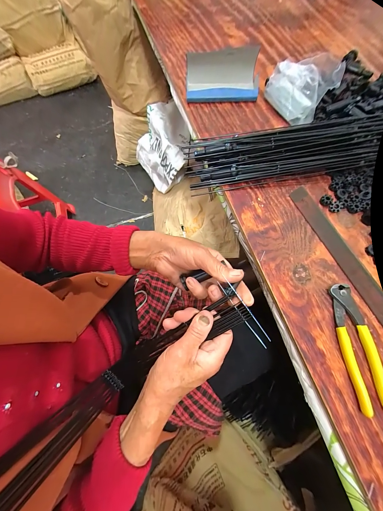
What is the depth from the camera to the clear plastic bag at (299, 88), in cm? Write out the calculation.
Edge pixels: (329, 53), (281, 116)
Real span parallel to the image plane ≈ 15.6 cm
Apparent span = sqrt((329 - 281)^2 + (116 - 53)^2) = 79 px
Focal length ≈ 200 px
Depth = focal length * real span / apparent span = 200 * 15.6 / 79 = 39.5 cm
